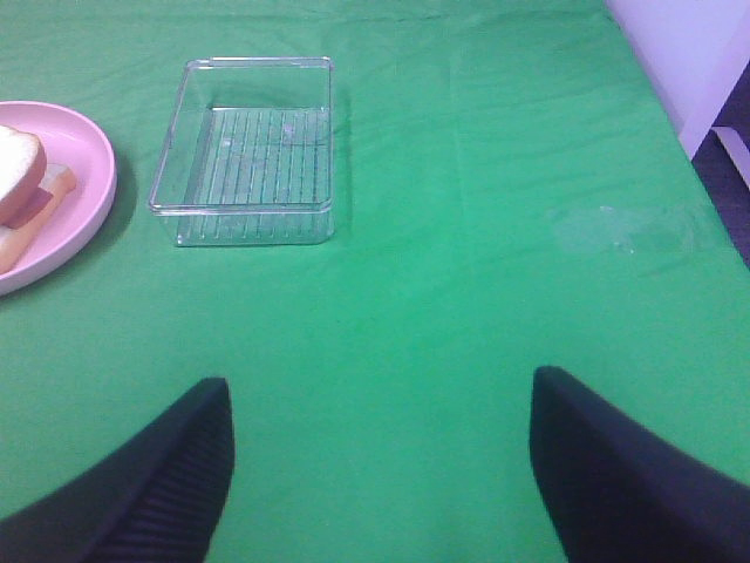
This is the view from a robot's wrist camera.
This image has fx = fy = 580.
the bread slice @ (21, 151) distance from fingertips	42.5 cm
